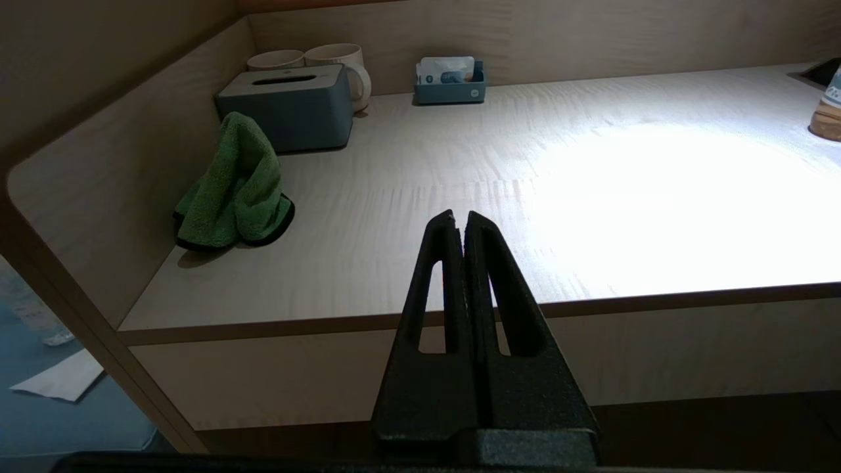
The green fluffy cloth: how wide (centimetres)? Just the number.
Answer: 9.7
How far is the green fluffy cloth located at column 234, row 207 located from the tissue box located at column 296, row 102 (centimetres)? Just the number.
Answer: 18.9
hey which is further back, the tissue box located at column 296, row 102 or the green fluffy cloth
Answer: tissue box
